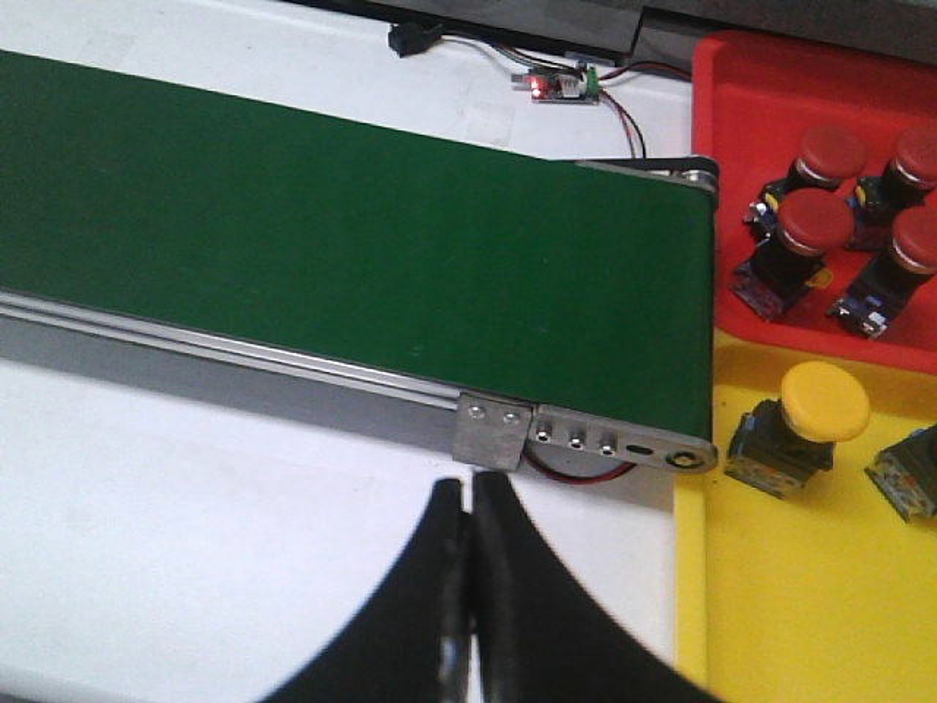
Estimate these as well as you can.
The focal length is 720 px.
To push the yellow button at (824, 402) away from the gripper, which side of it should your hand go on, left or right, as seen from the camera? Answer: Left
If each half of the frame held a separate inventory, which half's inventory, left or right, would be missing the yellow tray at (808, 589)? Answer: Left
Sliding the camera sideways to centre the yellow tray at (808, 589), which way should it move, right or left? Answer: Right
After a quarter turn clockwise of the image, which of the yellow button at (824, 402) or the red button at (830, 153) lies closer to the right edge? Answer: The red button
